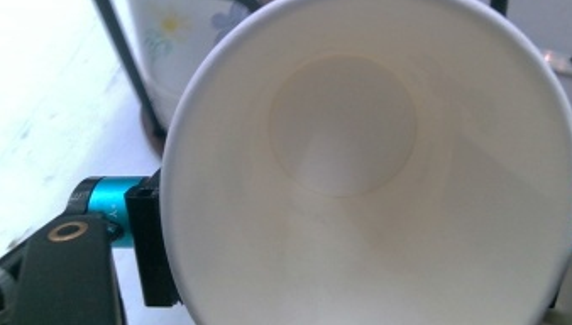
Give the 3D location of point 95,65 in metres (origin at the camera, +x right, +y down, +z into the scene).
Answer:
(-0.142, -0.073, 0.278)

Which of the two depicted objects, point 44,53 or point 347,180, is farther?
point 44,53

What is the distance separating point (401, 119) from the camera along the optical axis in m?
0.10

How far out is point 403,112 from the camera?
3.70 inches

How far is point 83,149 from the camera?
239mm

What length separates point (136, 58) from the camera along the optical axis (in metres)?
0.18

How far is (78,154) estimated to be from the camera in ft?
0.78

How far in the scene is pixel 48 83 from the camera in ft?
0.88

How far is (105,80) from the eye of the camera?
27.1 centimetres

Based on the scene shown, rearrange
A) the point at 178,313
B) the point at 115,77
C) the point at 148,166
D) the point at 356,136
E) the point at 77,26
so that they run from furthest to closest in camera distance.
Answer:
the point at 77,26, the point at 115,77, the point at 148,166, the point at 178,313, the point at 356,136

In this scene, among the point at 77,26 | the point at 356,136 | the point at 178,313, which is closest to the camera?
the point at 356,136

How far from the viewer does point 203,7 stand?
15.0cm

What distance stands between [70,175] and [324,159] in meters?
0.19

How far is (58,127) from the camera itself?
0.810 feet

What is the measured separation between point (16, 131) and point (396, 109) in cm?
25.4

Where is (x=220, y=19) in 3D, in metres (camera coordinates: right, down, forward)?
(-0.028, -0.061, 0.157)

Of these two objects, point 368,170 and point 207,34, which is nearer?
point 368,170

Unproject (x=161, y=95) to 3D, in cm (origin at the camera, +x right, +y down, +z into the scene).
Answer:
(-6.5, -3.5, 19.4)

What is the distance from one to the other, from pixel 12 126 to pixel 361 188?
245 millimetres

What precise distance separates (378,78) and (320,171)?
32mm

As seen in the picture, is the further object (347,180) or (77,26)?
(77,26)

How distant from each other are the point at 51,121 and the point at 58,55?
0.07 metres

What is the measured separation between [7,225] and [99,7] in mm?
141
